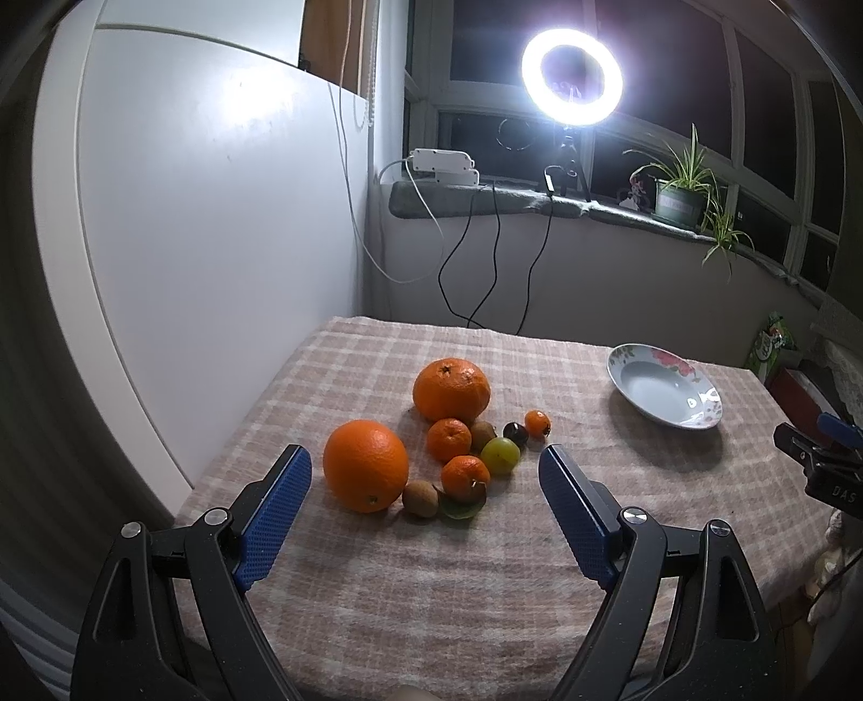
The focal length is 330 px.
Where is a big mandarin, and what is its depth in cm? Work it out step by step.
Pixel: (364, 456)
Edges: (322, 466), (408, 466)
Size in the image = 408 - 322 = 86 px
True size ≈ 6.0 cm
Distance = focal length × true size / size in the image = 330 × 6.0 / 86 = 23.0 cm
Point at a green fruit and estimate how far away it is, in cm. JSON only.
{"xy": [501, 453], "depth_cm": 25.8}
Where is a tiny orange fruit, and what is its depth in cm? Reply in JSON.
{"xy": [463, 475], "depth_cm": 23.1}
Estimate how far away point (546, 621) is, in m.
0.154
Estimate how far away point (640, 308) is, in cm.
67.9
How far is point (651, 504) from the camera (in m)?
0.224
